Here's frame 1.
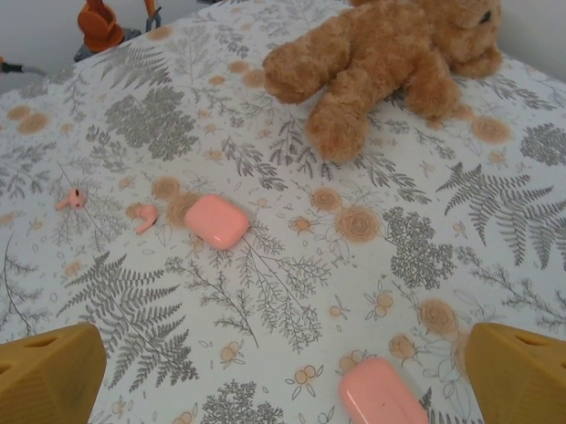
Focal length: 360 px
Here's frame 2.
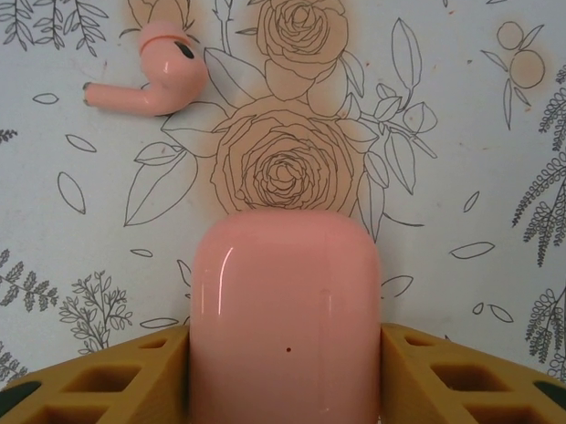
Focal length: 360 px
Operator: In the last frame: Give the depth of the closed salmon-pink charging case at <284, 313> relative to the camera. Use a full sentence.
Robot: The closed salmon-pink charging case at <284, 313> is at a depth of 0.078 meters.
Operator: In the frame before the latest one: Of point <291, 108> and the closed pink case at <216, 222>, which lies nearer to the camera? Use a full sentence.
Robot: Comparing how far point <291, 108> and the closed pink case at <216, 222> are from the camera, the nearer is the closed pink case at <216, 222>.
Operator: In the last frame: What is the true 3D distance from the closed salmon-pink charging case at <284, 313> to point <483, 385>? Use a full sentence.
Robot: In the real scene, the closed salmon-pink charging case at <284, 313> and point <483, 385> are separated by 0.041 meters, point to point.
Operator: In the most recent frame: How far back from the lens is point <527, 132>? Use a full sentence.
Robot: The depth at point <527, 132> is 0.104 meters.
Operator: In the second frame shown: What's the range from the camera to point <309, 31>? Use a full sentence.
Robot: From where the picture was taken, point <309, 31> is about 0.102 meters away.
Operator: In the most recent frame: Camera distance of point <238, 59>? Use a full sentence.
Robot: The distance from the camera to point <238, 59> comes out to 0.100 meters.
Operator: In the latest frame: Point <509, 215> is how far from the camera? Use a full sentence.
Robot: In camera coordinates, point <509, 215> has a depth of 0.103 meters.
